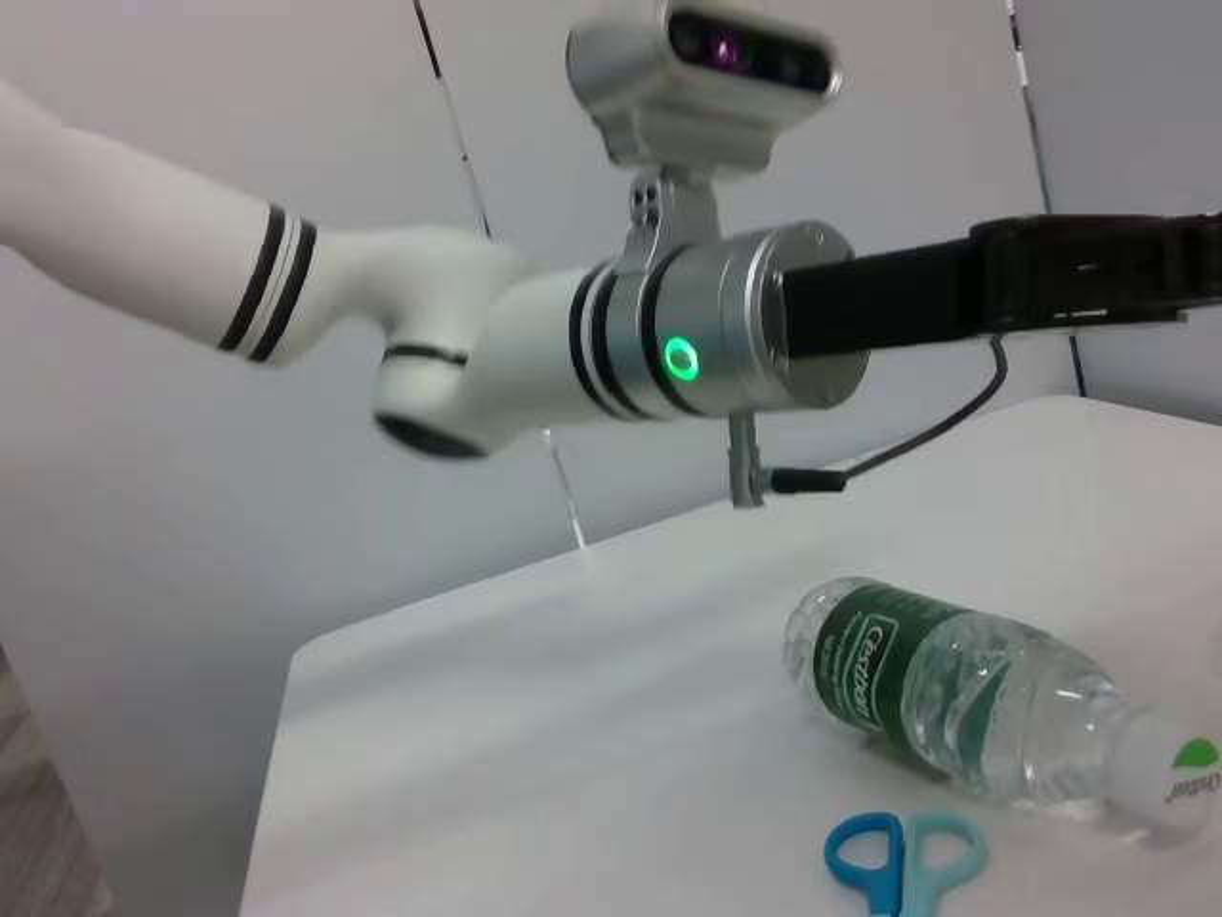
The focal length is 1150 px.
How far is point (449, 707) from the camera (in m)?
0.623
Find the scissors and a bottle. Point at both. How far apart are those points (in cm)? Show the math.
Scissors: at (898, 862), depth ≈ 38.5 cm
Bottle: at (993, 698), depth ≈ 39.2 cm
Gap in the image plane ≈ 6.3 cm
Depth gap = 39.2 - 38.5 = 0.7 cm
Total distance = √(gap in the image plane² + depth gap²) = √(6.3² + 0.7²) = 6.3 cm
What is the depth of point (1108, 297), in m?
0.301
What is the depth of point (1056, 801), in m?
0.390
